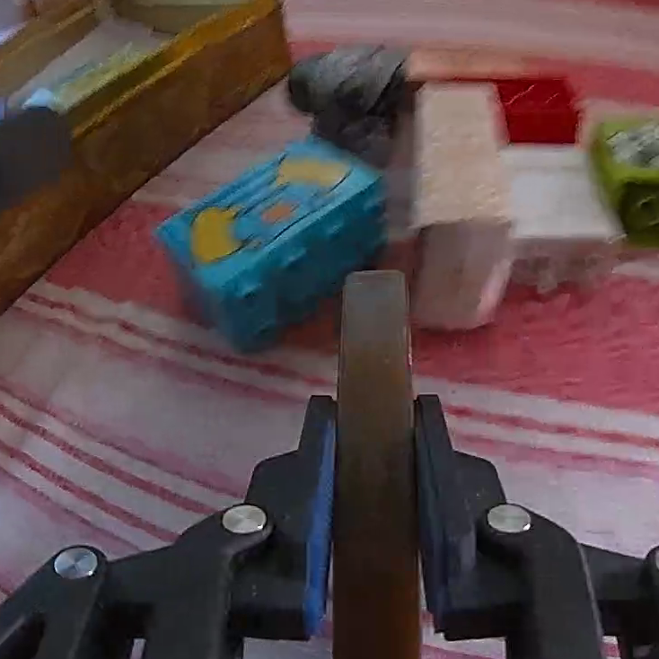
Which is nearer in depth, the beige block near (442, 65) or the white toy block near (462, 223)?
the white toy block
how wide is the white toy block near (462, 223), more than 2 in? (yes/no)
no
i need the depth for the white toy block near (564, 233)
6.2 in
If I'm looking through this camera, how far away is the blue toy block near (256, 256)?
5.9 in
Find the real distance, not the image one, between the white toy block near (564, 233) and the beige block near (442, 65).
5.2 in
